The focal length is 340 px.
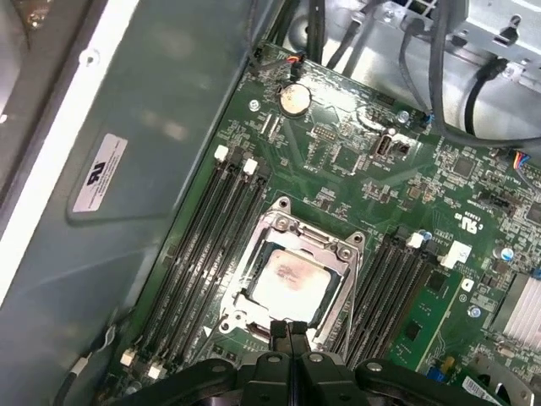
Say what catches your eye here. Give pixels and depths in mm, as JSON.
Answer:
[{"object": "cover", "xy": [314, 239], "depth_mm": 223}, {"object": "cpu", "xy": [292, 282], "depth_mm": 221}, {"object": "green board", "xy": [337, 161], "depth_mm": 228}]

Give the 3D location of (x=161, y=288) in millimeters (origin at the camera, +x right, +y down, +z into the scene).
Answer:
(-73, 56, 228)

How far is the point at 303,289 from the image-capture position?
22.1 centimetres

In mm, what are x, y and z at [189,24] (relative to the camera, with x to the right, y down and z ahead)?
(-31, -73, 133)

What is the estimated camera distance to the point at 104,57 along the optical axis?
0.082 metres

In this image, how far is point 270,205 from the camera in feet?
0.752

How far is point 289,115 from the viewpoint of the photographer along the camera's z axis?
227mm

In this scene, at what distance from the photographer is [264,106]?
22.9 centimetres

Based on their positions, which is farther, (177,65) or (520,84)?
(520,84)

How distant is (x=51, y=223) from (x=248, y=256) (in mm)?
137

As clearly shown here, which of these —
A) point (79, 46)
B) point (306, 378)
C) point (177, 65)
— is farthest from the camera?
point (177, 65)

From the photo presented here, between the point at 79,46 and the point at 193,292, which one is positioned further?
the point at 193,292

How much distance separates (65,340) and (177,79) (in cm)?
13.4

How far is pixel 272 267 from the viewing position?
0.221 meters

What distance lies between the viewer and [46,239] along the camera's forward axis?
0.107 meters

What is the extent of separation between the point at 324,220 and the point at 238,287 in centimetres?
7.4

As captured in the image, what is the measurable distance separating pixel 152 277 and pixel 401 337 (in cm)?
17.1

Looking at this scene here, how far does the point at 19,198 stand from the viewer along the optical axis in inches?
3.24
